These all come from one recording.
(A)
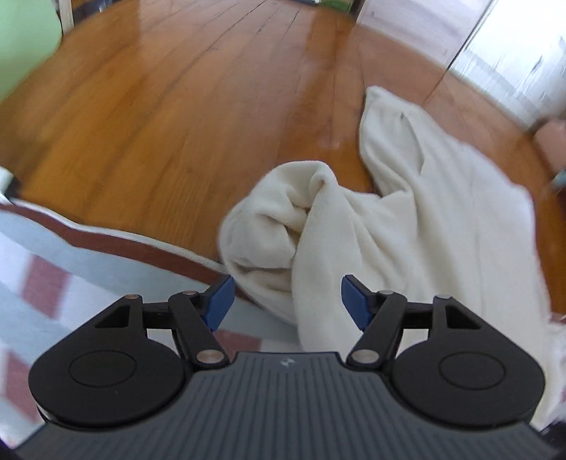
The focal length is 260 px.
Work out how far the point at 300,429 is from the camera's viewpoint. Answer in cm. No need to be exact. about 4 cm
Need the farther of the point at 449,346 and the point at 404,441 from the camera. the point at 449,346
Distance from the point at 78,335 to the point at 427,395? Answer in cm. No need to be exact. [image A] about 10 cm
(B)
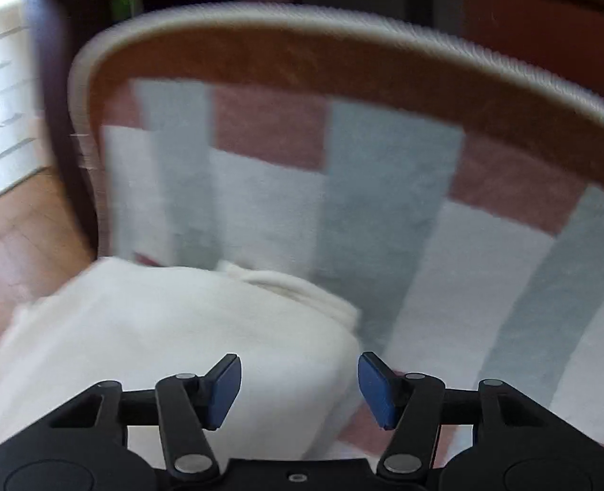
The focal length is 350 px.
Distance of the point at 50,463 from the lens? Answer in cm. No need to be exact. about 4 cm
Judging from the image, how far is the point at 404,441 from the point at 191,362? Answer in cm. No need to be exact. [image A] about 5 cm
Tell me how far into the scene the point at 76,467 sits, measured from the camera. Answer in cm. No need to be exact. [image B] about 5 cm
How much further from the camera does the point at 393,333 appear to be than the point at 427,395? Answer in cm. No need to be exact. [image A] about 3 cm
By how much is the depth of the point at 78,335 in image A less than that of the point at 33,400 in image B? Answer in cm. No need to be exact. 12 cm
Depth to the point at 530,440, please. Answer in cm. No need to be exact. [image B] about 5 cm
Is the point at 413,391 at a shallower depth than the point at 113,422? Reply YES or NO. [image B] NO
